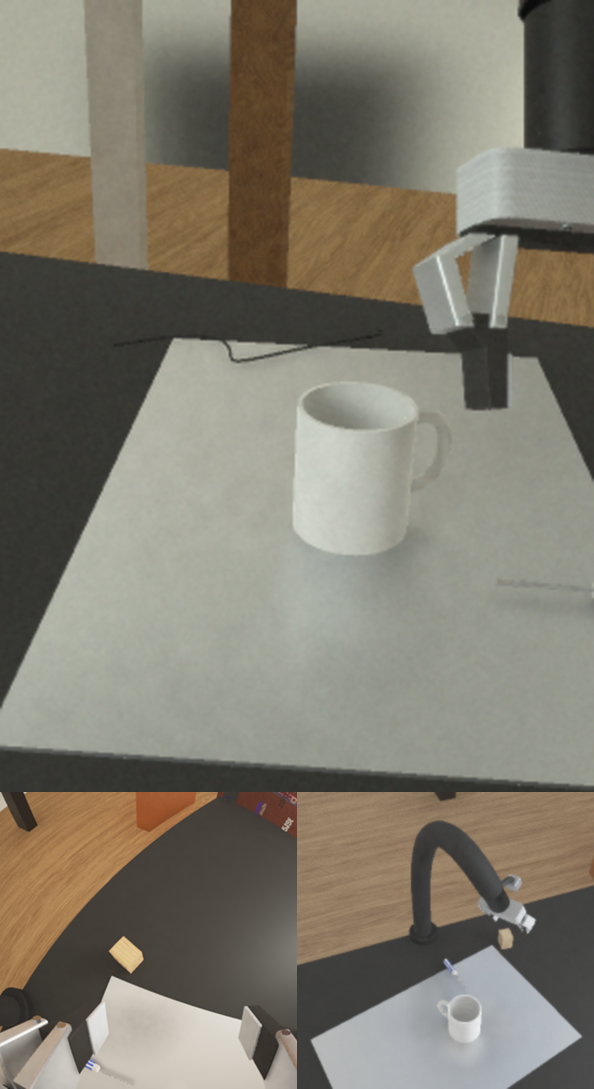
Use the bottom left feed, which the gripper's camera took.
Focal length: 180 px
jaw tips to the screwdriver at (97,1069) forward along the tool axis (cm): 10
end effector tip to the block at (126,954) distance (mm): 176
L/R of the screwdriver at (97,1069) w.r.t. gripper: left
